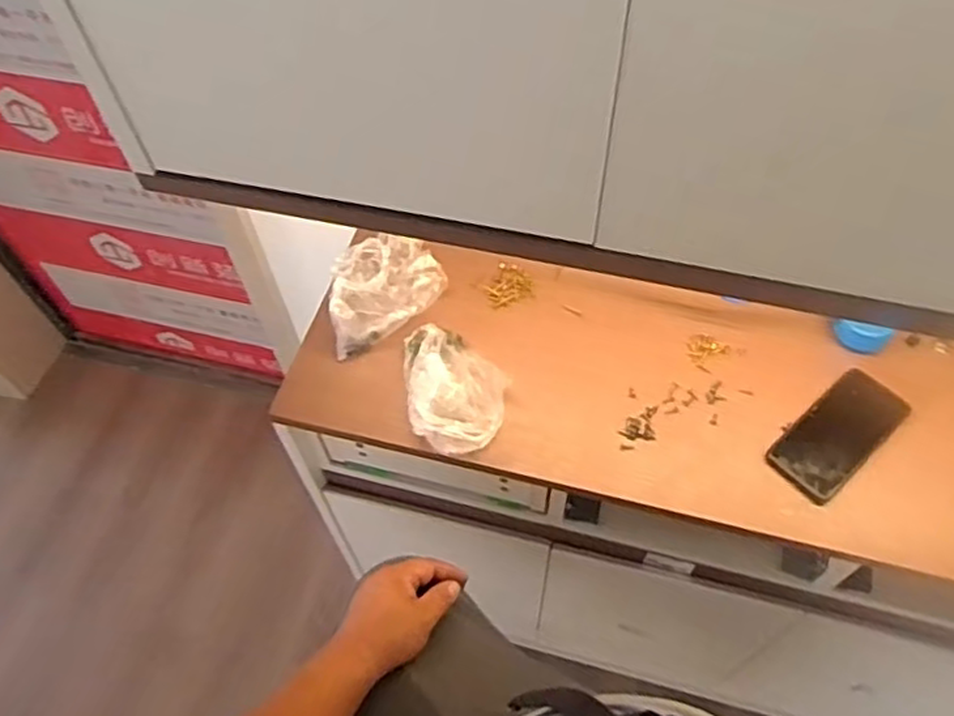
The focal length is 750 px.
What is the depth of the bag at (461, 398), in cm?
88.7
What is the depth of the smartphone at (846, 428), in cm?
82.2
